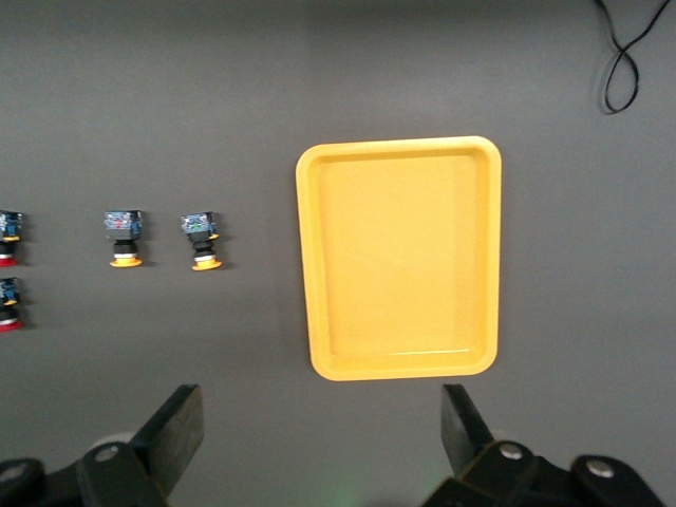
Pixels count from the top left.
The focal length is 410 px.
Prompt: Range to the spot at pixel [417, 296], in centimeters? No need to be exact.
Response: Seen from the camera, the spot at pixel [417, 296] lies at a depth of 59 cm.

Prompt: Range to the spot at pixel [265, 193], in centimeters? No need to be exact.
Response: Seen from the camera, the spot at pixel [265, 193] lies at a depth of 57 cm.

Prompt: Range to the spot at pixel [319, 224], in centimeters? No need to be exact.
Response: Seen from the camera, the spot at pixel [319, 224] lies at a depth of 57 cm.

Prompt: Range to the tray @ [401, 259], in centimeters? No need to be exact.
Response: Seen from the camera, the tray @ [401, 259] lies at a depth of 58 cm.

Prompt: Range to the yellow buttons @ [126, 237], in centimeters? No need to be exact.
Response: Seen from the camera, the yellow buttons @ [126, 237] lies at a depth of 56 cm.

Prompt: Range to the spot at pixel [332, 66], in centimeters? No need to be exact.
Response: Seen from the camera, the spot at pixel [332, 66] lies at a depth of 53 cm.

